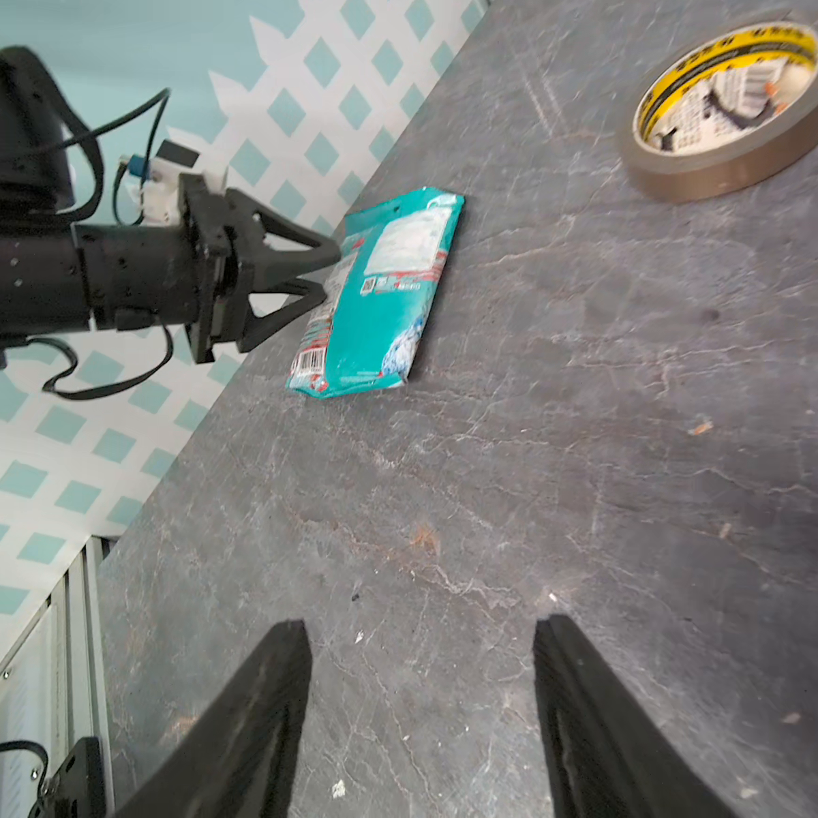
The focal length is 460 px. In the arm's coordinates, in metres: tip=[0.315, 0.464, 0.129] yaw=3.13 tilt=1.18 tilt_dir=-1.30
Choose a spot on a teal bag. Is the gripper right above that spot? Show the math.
Teal bag: pixel (365, 330)
Going straight down, the gripper lands at: (595, 701)
Offset right in the image ≈ -0.107 m
Offset up in the image ≈ 0.210 m
Image right, in the arm's axes = (cos(yaw), sin(yaw)) = (cos(3.13), sin(3.13)) = (-1.000, 0.012)
Image up, in the arm's axes = (-sin(yaw), cos(yaw)) = (-0.012, -1.000)
Move = offset right · image right + offset up · image up = -0.107 · (-1.000, 0.012) + 0.210 · (-0.012, -1.000) = (0.104, -0.211) m
New position = tip + move = (0.315, 0.464) + (0.104, -0.211) = (0.419, 0.253) m
Distance to move = √(0.104² + (-0.211)²) = 0.235 m
Lined up (within 0.02 m)? 0.235 ≥ 0.02, so no
